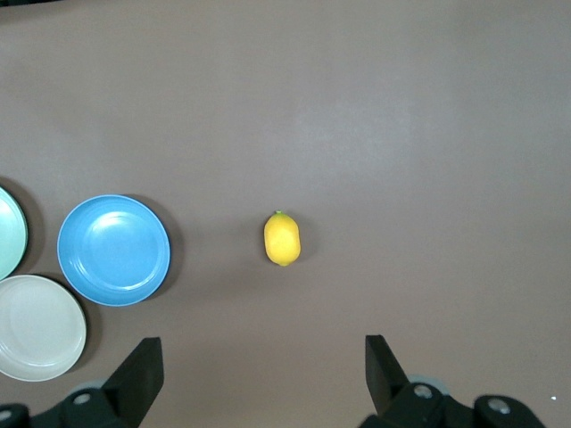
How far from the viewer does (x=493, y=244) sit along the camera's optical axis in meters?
0.62

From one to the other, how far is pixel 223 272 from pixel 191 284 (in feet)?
0.21

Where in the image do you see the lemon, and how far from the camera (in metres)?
[283, 239], 0.563 metres

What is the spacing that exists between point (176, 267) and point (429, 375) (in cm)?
51.7

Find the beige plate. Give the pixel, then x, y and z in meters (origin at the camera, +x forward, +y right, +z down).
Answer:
(37, 329), at (0.638, -0.468, 0.213)

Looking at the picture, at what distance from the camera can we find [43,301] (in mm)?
633

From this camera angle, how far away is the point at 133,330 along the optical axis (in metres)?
0.65

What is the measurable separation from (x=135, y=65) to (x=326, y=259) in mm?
483

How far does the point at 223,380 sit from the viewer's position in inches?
25.91

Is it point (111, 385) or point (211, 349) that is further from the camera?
point (211, 349)

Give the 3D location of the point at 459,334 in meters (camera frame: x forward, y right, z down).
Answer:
(0.636, 0.319, 0.222)

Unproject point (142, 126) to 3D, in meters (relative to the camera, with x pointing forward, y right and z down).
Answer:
(0.612, -0.259, -0.159)

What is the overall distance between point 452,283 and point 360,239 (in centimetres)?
18.8

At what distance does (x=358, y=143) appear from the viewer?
605mm

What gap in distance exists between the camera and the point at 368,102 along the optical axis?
0.60 metres

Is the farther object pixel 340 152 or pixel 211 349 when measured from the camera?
pixel 211 349

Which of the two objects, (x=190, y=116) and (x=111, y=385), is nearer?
(x=111, y=385)

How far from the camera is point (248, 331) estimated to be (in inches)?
25.45

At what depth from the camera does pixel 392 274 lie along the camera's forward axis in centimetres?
62.7
